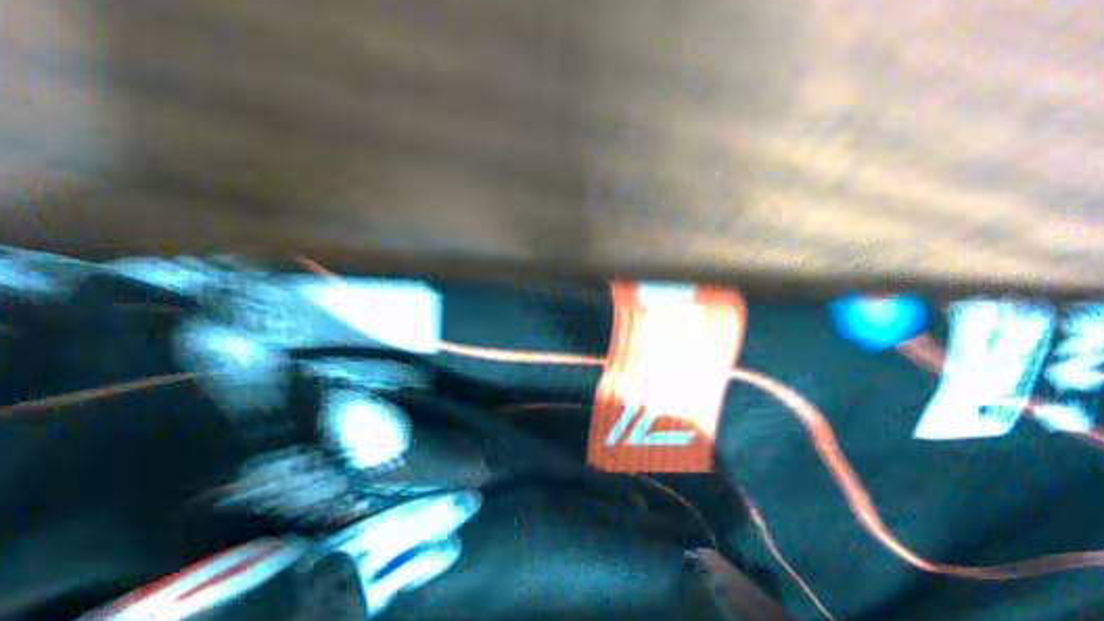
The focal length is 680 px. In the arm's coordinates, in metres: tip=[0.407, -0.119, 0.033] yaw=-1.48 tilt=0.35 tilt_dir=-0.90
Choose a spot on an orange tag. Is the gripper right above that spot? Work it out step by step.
Orange tag: pixel (668, 379)
Spot straight below the gripper: (469, 497)
Offset right in the picture ≈ 0.042 m
Offset up in the picture ≈ 0.016 m
Picture right, in the arm's axes = (cos(yaw), sin(yaw)) = (cos(-1.48), sin(-1.48)) = (0.091, -0.996)
Picture up, in the arm's axes = (-sin(yaw), cos(yaw)) = (0.996, 0.091)
Move = offset right × picture right + offset up × picture up = 0.042 × (0.091, -0.996) + 0.016 × (0.996, 0.091) = (0.020, -0.040) m
Goal = tip + move = (0.407, -0.119) + (0.020, -0.040) = (0.427, -0.159) m
Length of the move = √(0.020² + (-0.040)²) = 0.045 m
Lined up (within 0.02 m)? 0.045 ≥ 0.02, so no
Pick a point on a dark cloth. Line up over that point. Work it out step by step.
Dark cloth: pixel (849, 596)
Spot straight below the gripper: (469, 497)
Offset right in the picture ≈ 0.095 m
Offset up in the picture ≈ -0.043 m
Picture right, in the arm's axes = (cos(yaw), sin(yaw)) = (cos(-1.48), sin(-1.48)) = (0.091, -0.996)
Picture up, in the arm's axes = (-sin(yaw), cos(yaw)) = (0.996, 0.091)
Move = offset right × picture right + offset up × picture up = 0.095 × (0.091, -0.996) + (-0.043) × (0.996, 0.091) = (-0.034, -0.099) m
Goal = tip + move = (0.407, -0.119) + (-0.034, -0.099) = (0.373, -0.218) m
Length of the move = √((-0.034)² + (-0.099)²) = 0.105 m
Already lined up (within 0.02 m)? 0.105 ≥ 0.02, so no
